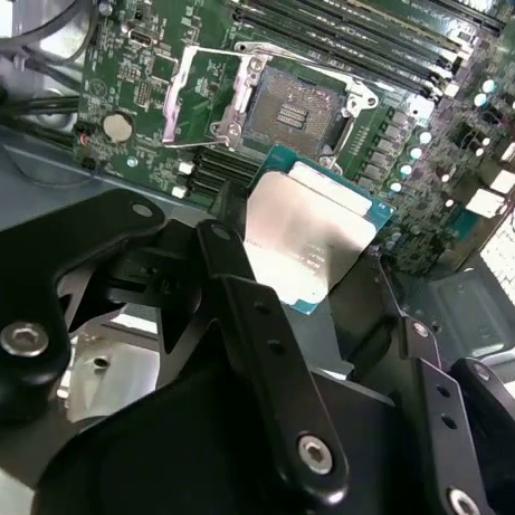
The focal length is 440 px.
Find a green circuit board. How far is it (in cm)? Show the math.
Position in the image: (365, 84)
Endpoints: (77, 136), (505, 136)
Size in pixels = 505 - 77 = 428 px
True size ~ 30.0 cm
Depth = focal length * true size / size in pixels = 440 * 30.0 / 428 = 30.8 cm
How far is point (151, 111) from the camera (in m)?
0.311
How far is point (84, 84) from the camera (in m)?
0.301
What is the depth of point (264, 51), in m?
0.283
